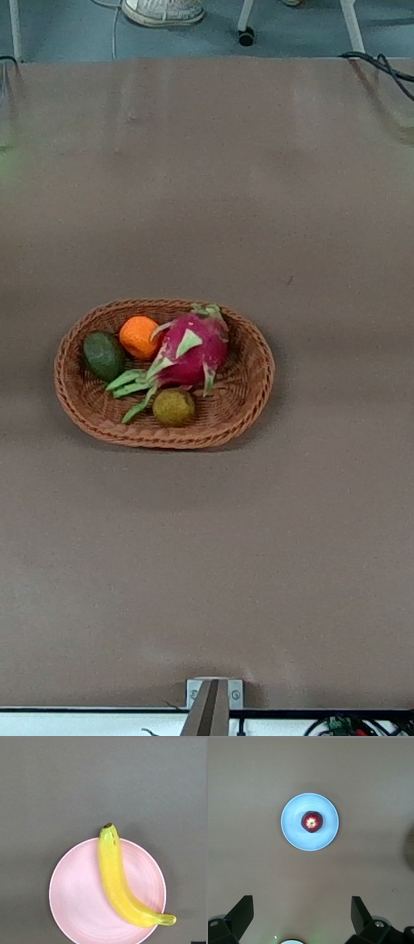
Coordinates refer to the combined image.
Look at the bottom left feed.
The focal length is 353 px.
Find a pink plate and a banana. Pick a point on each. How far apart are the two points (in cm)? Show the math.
Pink plate: at (80, 916), depth ≈ 61.3 cm
Banana: at (121, 888), depth ≈ 58.9 cm
Offset across the image ≈ 8.9 cm
Depth offset = 61.3 - 58.9 = 2.4 cm
Total distance = sqrt(offset across the image^2 + depth offset^2) = sqrt(8.9^2 + 2.4^2) = 9.2 cm
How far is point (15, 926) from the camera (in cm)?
62.4
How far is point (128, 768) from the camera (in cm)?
61.1
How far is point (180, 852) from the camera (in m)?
0.616
